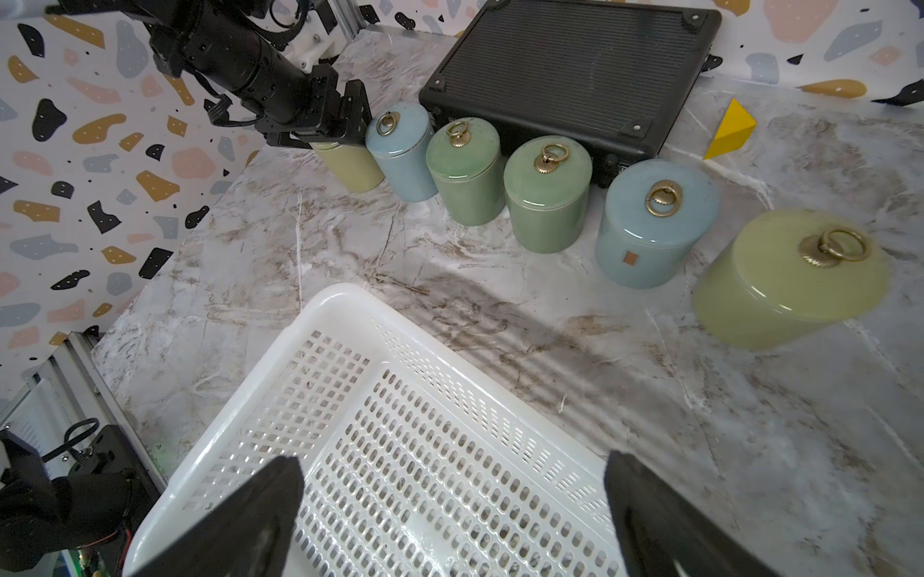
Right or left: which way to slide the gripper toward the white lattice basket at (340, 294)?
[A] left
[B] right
[A]

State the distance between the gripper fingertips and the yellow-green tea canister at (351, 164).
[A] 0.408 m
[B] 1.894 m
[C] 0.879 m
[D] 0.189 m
[A]

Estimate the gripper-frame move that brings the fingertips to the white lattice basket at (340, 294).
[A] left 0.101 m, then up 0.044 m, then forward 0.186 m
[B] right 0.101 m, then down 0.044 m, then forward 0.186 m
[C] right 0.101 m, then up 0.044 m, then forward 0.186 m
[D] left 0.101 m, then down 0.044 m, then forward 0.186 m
[D]

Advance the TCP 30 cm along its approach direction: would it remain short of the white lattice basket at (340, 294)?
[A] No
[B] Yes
[A]

